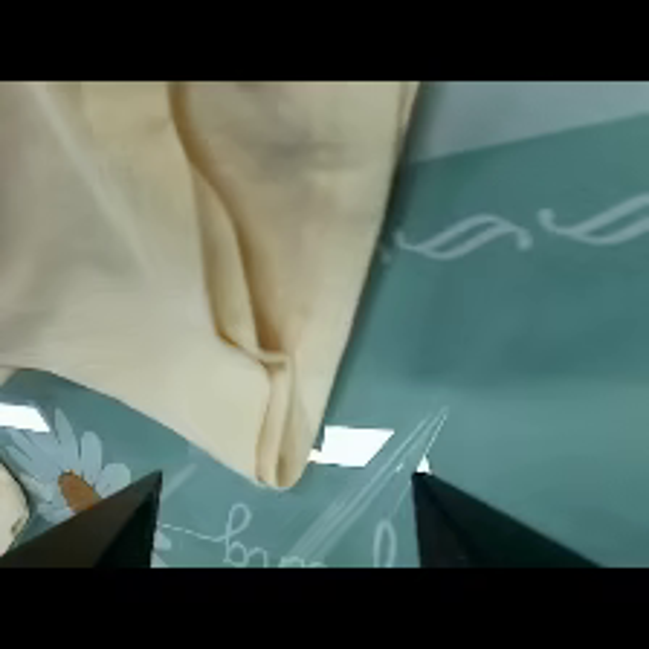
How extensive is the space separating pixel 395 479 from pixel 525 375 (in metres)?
0.062

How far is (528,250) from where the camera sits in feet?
0.498

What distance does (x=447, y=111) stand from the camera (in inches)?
5.79

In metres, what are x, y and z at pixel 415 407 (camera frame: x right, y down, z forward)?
(0.039, 0.014, 0.193)

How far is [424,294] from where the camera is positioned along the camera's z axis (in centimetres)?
17.4

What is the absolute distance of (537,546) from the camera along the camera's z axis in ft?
0.465

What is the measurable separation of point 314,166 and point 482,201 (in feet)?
0.141

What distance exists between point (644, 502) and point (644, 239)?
0.220 feet

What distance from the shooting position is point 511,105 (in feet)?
0.455

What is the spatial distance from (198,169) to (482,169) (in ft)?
0.267

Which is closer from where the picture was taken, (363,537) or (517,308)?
(517,308)

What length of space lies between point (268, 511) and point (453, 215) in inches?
5.82

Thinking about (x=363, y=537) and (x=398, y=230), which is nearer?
(x=398, y=230)

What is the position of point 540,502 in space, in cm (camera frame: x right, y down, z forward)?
(7.1, 3.9, 18.2)

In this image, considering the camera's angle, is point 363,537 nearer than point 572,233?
No

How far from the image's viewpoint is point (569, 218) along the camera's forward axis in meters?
0.143

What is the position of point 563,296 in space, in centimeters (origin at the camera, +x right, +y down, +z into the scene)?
(6.4, -1.5, 15.2)

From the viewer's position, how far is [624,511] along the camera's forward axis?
0.550 ft

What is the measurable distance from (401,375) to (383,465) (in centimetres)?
3.6

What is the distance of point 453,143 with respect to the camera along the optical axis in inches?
5.91

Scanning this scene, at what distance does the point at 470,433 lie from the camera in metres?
0.185
